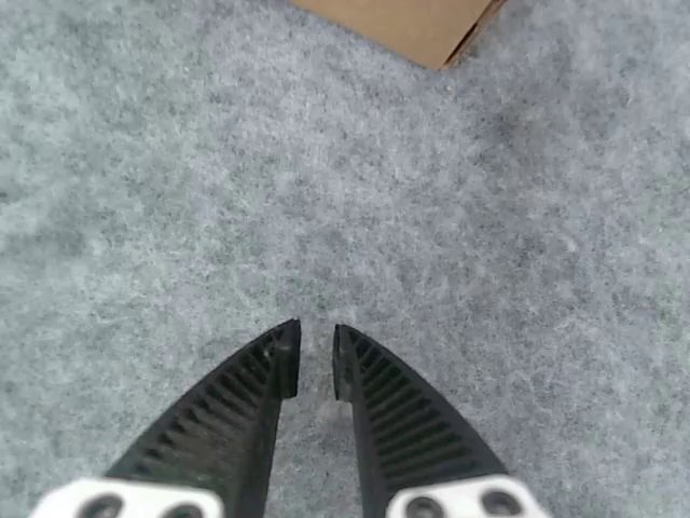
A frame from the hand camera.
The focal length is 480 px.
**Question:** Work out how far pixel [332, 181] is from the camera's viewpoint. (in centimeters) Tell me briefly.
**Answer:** The camera is separated from pixel [332, 181] by 14.3 cm.

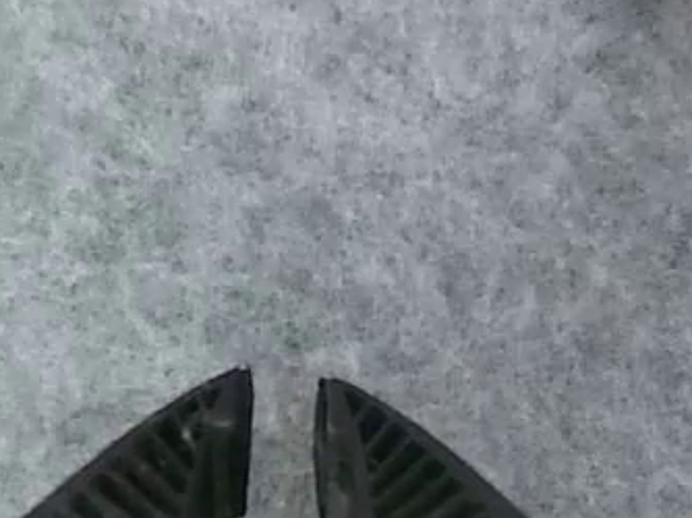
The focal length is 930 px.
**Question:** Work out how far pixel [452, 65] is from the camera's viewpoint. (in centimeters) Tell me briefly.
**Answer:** The camera is separated from pixel [452, 65] by 14.7 cm.

